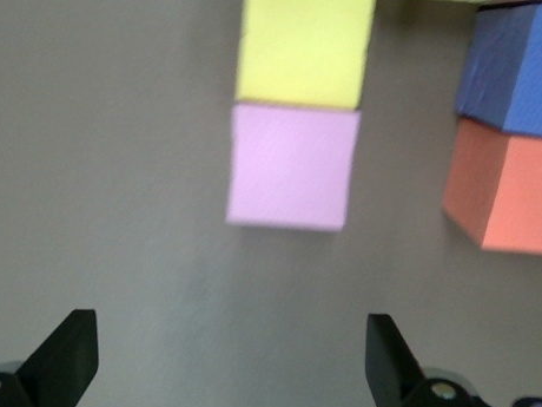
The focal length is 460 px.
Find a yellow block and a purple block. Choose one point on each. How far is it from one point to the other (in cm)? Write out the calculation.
Yellow block: at (306, 15), depth: about 21.0 cm
Purple block: at (290, 153), depth: about 22.1 cm
Offset across the image: about 6.4 cm
Depth offset = 22.1 - 21.0 = 1.1 cm
Distance = sqrt(offset across the image^2 + depth offset^2) = sqrt(6.4^2 + 1.1^2) = 6.5 cm
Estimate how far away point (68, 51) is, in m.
0.271
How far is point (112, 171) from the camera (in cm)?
29.0
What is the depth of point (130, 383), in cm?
33.4
